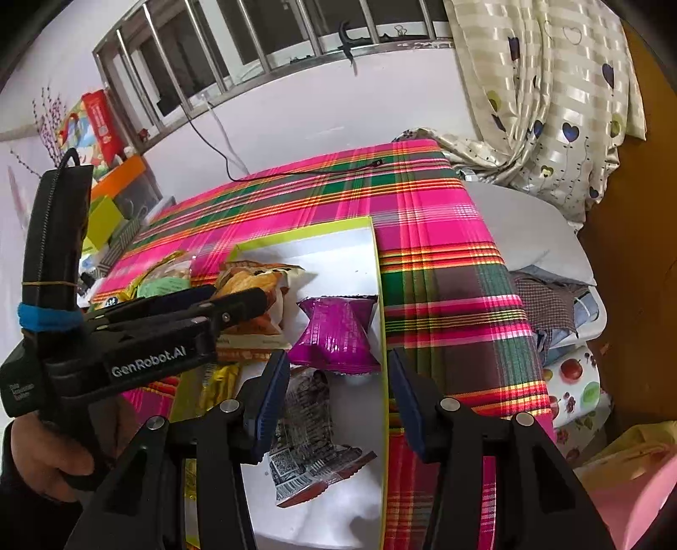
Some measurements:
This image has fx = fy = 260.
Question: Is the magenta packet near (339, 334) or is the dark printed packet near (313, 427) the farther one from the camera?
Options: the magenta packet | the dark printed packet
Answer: the magenta packet

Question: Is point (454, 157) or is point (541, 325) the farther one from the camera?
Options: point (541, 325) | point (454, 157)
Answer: point (454, 157)

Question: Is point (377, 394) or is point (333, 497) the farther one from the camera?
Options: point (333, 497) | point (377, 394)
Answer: point (377, 394)

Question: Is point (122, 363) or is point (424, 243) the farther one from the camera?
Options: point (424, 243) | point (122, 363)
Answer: point (424, 243)

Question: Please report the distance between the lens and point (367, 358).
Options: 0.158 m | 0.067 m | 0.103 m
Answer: 0.158 m

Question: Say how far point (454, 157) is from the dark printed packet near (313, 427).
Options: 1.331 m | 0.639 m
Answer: 0.639 m

